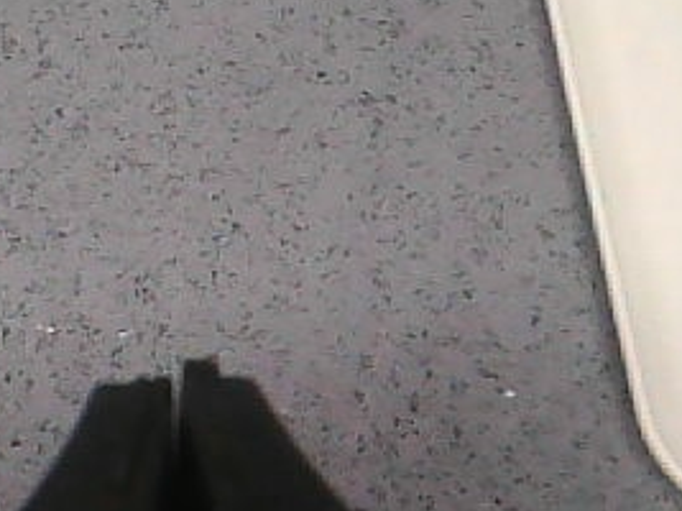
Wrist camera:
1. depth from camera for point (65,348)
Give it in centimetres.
37.5 centimetres
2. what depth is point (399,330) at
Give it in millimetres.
383 millimetres
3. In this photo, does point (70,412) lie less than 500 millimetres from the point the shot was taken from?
yep
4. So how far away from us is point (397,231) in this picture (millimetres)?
396 millimetres
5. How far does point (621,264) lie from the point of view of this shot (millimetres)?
393 millimetres
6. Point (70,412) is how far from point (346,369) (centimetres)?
8.3 centimetres
